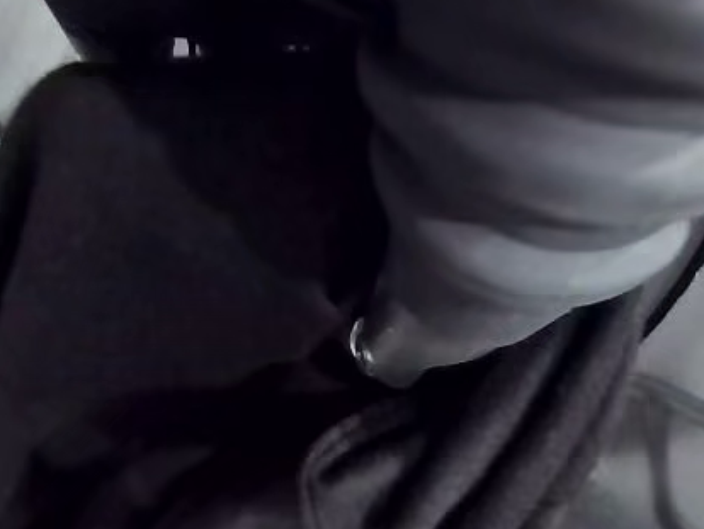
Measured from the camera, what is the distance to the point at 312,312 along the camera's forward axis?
9.7cm

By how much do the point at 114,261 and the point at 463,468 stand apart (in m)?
0.075

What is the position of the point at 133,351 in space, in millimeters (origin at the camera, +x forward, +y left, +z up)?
(108, 46, -18)

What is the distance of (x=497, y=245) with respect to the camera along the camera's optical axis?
0.066m

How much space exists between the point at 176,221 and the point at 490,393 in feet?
0.211

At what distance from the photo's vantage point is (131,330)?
10.6 centimetres

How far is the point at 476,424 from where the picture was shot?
83 millimetres

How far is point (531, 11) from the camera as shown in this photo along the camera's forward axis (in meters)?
0.052

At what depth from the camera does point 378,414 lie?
0.294 ft

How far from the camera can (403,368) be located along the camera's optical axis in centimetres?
8.9

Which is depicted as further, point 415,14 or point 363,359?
point 363,359

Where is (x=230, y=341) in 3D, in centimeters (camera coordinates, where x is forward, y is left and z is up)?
(10.3, 2.4, -1.5)

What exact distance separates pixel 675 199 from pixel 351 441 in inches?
2.37

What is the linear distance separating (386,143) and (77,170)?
0.062 meters

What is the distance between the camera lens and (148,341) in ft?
0.348

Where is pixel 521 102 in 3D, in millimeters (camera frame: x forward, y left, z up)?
(54, -18, 17)

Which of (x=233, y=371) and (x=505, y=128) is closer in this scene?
(x=505, y=128)

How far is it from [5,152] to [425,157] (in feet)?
0.271

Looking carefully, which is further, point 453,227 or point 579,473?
point 579,473

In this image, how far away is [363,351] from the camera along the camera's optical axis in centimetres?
9.3
